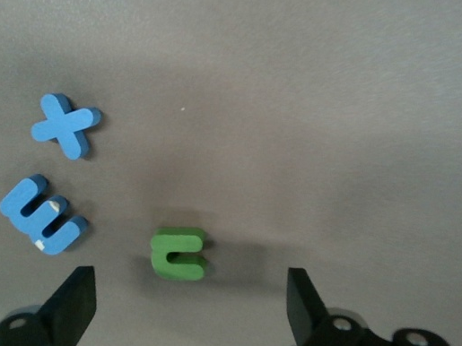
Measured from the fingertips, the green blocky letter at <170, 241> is 2.7 centimetres away.
